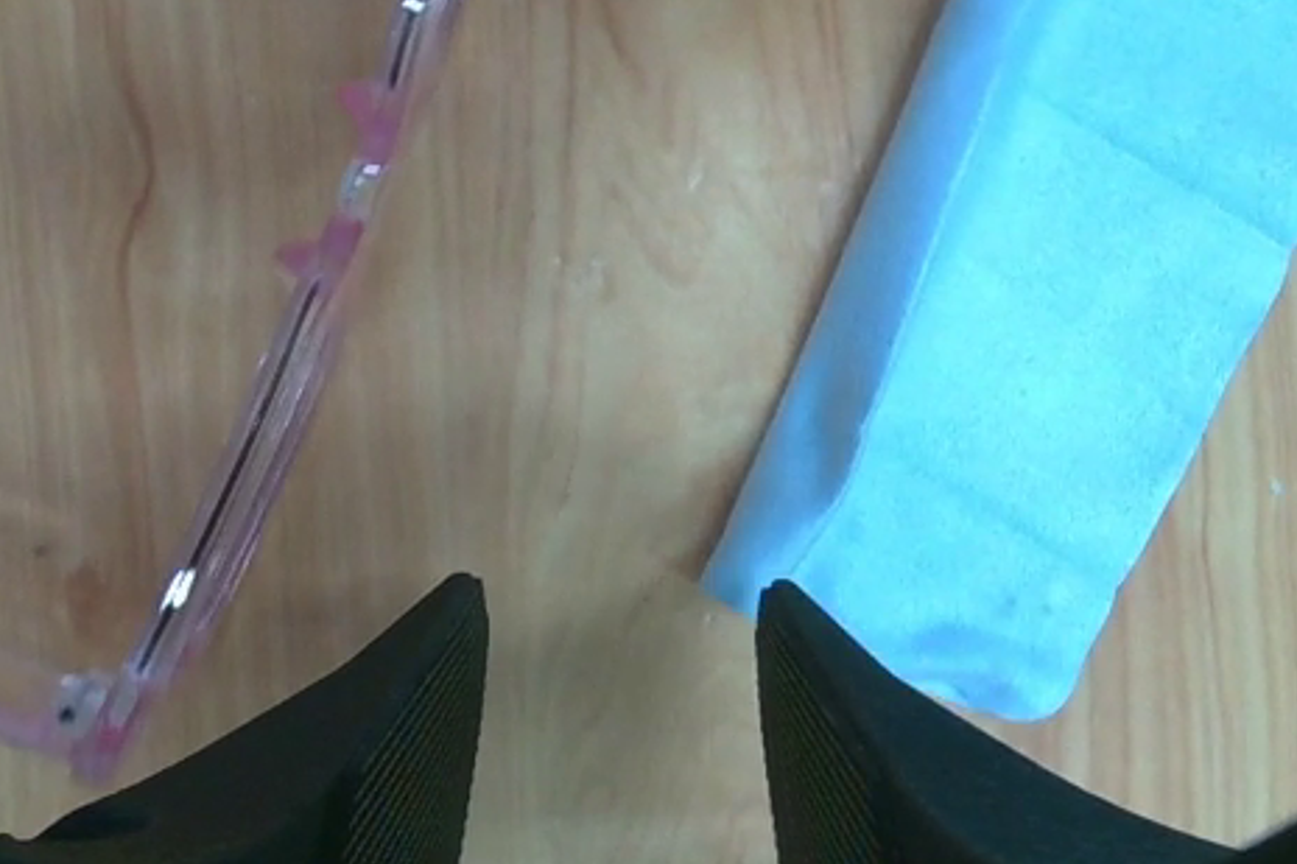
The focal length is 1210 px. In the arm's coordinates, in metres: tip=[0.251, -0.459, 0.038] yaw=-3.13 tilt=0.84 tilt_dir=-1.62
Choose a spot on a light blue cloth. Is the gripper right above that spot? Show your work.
Light blue cloth: pixel (1113, 169)
Where the gripper would land: (605, 568)
Offset right in the picture ≈ 0.072 m
Offset up in the picture ≈ 0.058 m
Picture right, in the arm's axes = (cos(yaw), sin(yaw)) = (cos(-3.13), sin(-3.13)) = (-1.000, -0.012)
Picture up, in the arm's axes = (-sin(yaw), cos(yaw)) = (0.012, -1.000)
Move = offset right × picture right + offset up × picture up = 0.072 × (-1.000, -0.012) + 0.058 × (0.012, -1.000) = (-0.071, -0.059) m
Goal = tip + move = (0.251, -0.459) + (-0.071, -0.059) = (0.180, -0.518) m
Distance to move = √((-0.071)² + (-0.059)²) = 0.092 m
Lined up (within 0.02 m)? 0.092 ≥ 0.02, so no
